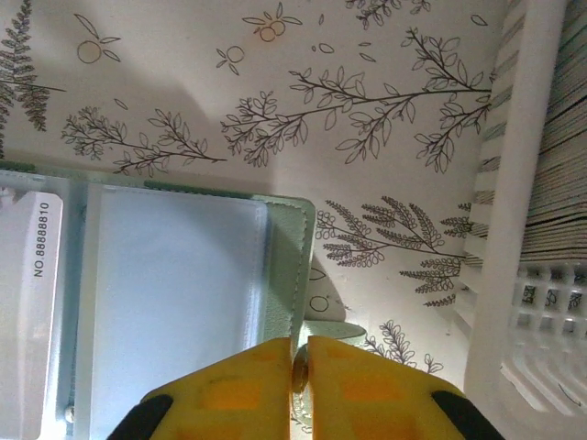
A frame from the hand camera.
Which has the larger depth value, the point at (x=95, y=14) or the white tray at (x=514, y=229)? point at (x=95, y=14)
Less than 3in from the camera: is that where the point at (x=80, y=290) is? No.
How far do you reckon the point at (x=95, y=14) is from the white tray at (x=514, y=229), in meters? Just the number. 0.147
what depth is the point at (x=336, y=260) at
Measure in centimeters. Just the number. 12.3
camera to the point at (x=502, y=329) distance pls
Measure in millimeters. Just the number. 80
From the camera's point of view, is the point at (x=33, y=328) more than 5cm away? Yes.
